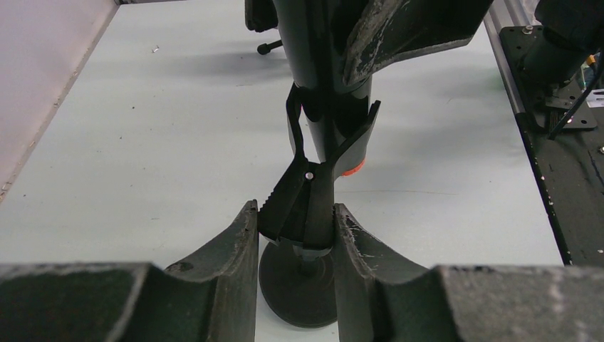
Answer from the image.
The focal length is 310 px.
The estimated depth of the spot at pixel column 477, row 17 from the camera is 12.8 cm.
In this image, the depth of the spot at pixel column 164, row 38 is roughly 57.0 cm.
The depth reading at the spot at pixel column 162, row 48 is 55.6 cm.
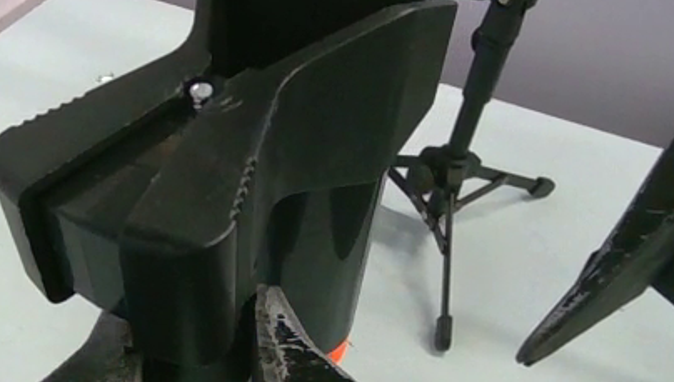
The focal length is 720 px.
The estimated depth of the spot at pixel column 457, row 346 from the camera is 47.8 cm.
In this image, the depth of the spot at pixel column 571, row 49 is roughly 72.3 cm.
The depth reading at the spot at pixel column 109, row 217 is 9.1 cm.
